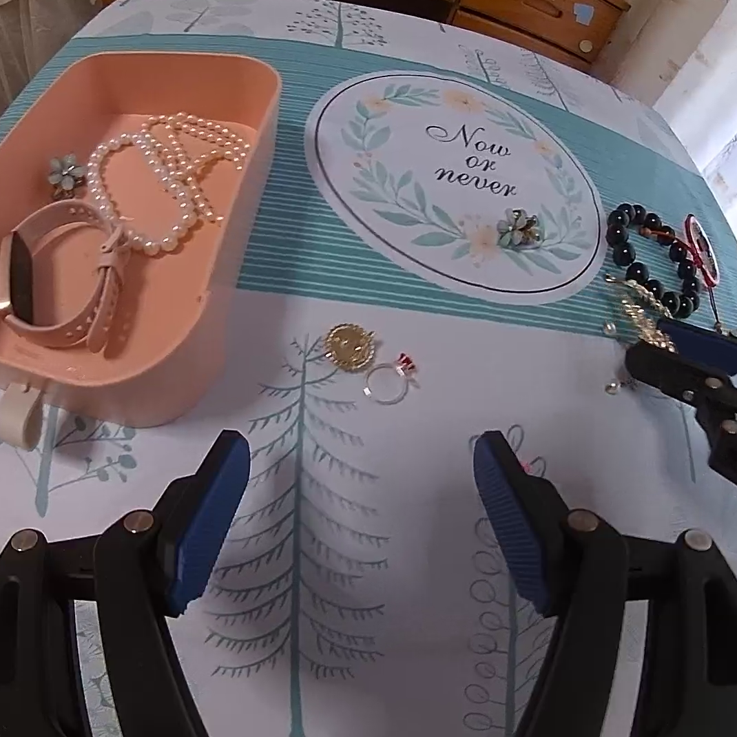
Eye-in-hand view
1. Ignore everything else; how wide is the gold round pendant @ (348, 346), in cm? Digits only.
2.0
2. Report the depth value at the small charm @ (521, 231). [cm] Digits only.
21.5
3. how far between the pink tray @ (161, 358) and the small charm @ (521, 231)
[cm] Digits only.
18.8
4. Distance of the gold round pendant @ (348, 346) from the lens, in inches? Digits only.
6.6
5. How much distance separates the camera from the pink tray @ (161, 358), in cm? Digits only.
10.5
